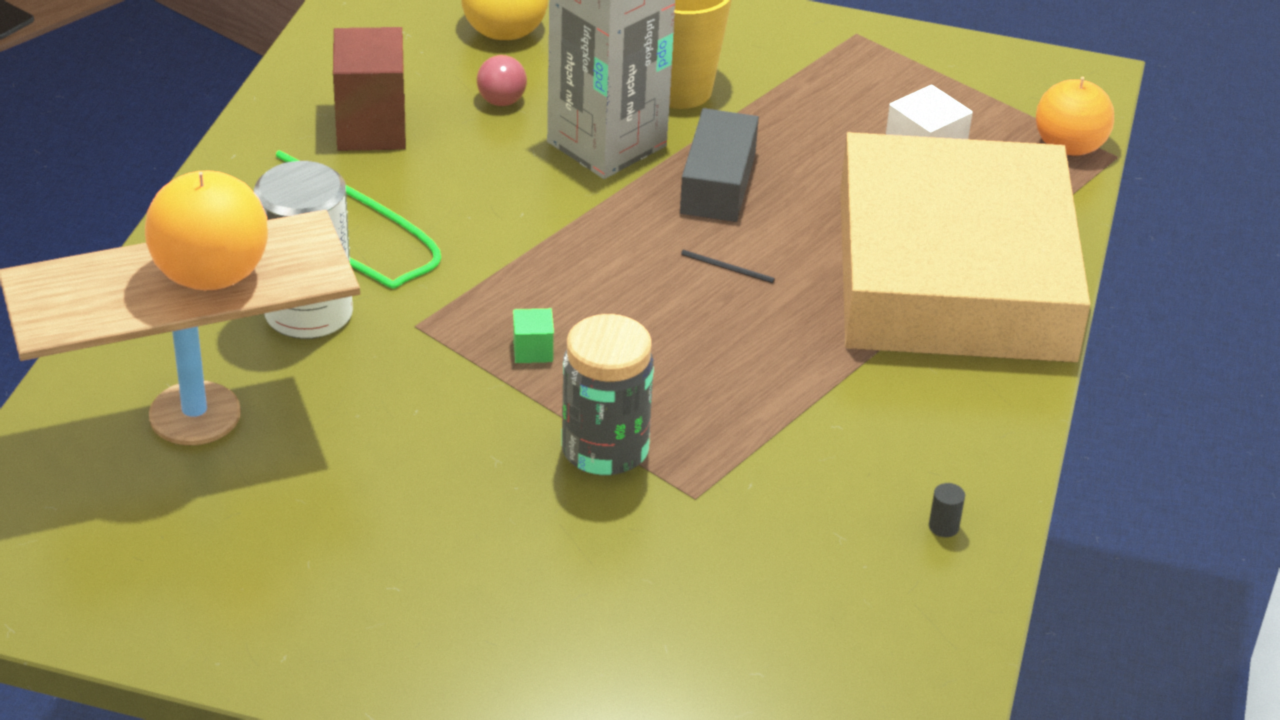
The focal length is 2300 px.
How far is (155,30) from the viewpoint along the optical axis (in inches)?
131.61

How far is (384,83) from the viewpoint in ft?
6.117

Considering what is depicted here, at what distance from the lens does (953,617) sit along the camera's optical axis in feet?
5.027

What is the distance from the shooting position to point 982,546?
1.584 m

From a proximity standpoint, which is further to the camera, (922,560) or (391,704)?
(922,560)

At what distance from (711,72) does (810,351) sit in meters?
0.335

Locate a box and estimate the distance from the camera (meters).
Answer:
[961,248], 1.742 meters

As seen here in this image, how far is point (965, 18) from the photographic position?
3.453 m

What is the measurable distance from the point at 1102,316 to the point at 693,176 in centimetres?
122.9

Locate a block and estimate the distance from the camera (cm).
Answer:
(369, 88), 186.6 cm

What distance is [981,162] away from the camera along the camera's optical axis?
182.8 centimetres

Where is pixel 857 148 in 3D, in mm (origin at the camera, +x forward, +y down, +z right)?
(1836, -169, 173)

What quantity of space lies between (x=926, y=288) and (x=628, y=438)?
0.267m

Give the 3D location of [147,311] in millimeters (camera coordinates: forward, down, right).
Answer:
(1541, -32, -330)

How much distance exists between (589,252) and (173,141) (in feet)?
4.814

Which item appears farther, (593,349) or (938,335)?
(938,335)

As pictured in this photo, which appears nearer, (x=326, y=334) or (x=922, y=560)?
(x=922, y=560)

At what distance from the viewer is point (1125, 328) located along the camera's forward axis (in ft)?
9.553

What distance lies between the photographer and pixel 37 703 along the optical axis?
238.0cm
